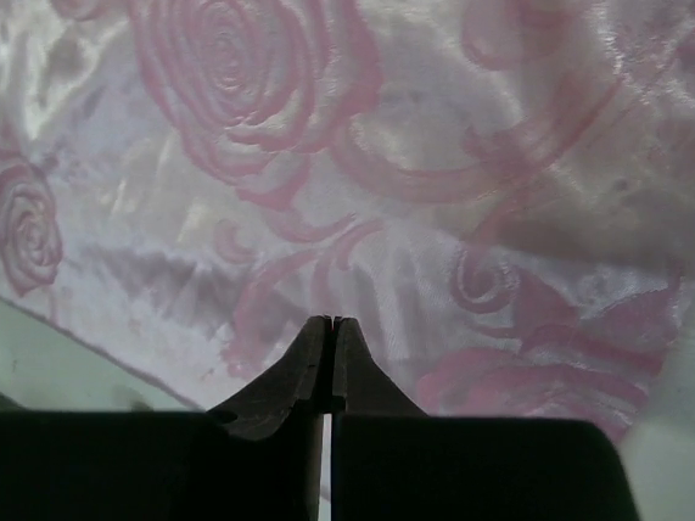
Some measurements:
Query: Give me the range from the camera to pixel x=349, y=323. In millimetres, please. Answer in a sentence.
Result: Its depth is about 138 mm.
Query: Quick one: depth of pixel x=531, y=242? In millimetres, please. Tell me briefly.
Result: Roughly 158 mm from the viewpoint.
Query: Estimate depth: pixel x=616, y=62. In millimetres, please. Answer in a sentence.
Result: It's about 127 mm away.
